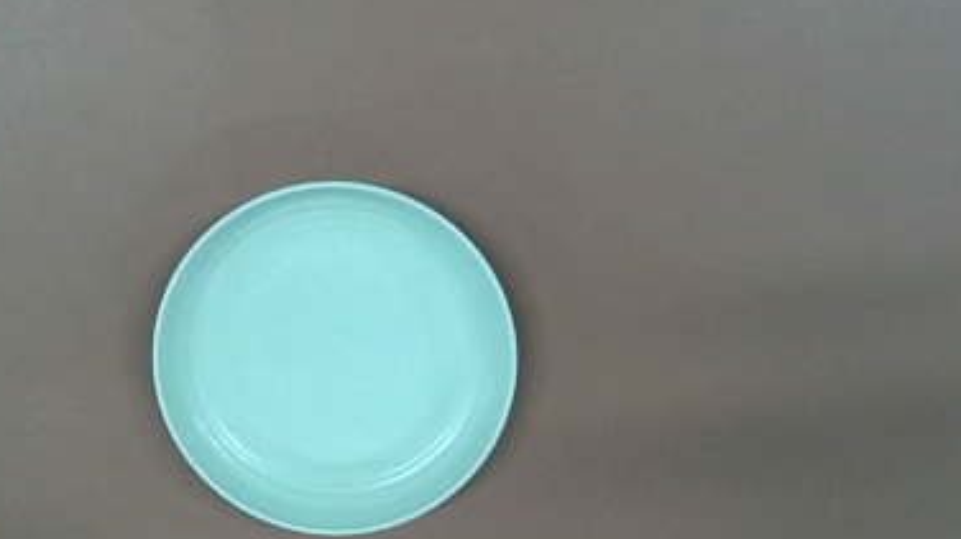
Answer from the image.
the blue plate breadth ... 19.7 centimetres
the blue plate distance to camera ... 55.5 centimetres
